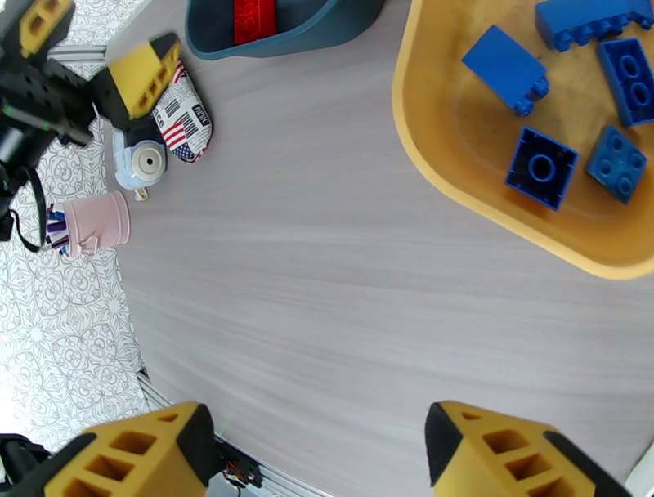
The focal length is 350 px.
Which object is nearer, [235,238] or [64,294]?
[235,238]

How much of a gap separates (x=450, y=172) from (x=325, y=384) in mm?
235

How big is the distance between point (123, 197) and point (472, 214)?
0.513m

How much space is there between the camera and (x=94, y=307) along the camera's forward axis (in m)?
0.597

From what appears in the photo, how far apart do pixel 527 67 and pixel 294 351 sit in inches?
11.91

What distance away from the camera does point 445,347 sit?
0.234 metres

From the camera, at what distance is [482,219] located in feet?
0.655

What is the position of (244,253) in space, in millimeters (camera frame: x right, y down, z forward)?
(-80, 2, 335)

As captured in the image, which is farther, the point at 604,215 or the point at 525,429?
the point at 604,215

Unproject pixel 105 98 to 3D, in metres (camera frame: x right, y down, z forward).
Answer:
(-0.158, -0.110, 0.188)

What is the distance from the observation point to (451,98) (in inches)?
7.24

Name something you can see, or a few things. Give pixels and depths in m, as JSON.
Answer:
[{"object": "small gadget", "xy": [143, 163], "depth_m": 0.354}]

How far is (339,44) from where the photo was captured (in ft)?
0.704

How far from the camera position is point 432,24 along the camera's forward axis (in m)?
0.139

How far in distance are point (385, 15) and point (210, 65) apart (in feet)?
0.653

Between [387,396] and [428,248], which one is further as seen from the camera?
[387,396]

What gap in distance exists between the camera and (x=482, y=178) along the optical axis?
0.571 ft

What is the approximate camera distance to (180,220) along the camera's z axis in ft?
1.289
